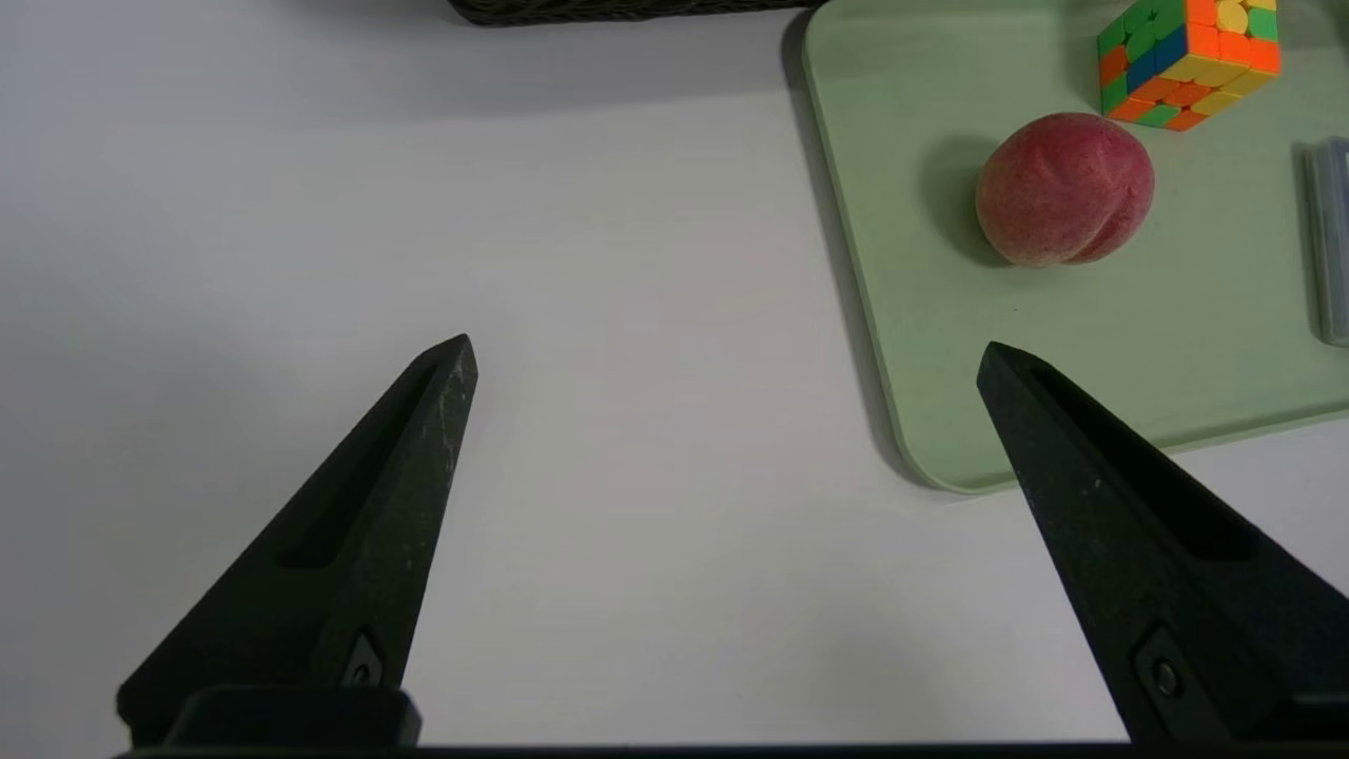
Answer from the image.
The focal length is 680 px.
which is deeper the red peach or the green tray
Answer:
The green tray.
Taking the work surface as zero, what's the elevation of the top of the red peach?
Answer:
75 mm.
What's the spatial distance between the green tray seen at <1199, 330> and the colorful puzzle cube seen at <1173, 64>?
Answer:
139 mm.
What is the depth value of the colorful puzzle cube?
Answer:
343 mm.
